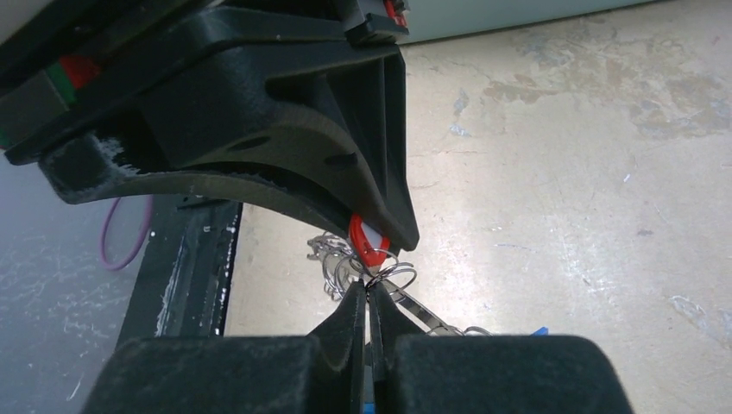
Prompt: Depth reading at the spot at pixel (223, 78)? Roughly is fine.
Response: 54 mm

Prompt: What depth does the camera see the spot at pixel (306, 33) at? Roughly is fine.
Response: 72 mm

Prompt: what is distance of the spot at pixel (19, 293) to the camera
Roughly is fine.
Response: 435 mm

